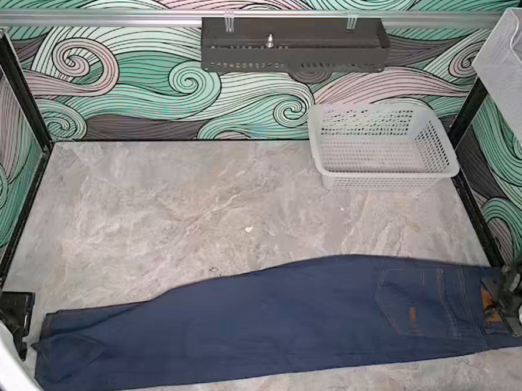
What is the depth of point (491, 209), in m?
1.117
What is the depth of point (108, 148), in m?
1.245
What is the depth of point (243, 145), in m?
1.273
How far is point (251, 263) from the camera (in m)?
0.995
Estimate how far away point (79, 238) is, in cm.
103.9
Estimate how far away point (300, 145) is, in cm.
124.9
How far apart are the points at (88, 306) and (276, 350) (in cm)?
40.5
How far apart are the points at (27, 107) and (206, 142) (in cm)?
50.3
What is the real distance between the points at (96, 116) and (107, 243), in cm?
39.0
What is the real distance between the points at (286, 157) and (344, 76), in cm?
27.1
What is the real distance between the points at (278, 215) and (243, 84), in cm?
36.4
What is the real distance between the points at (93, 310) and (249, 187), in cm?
48.8
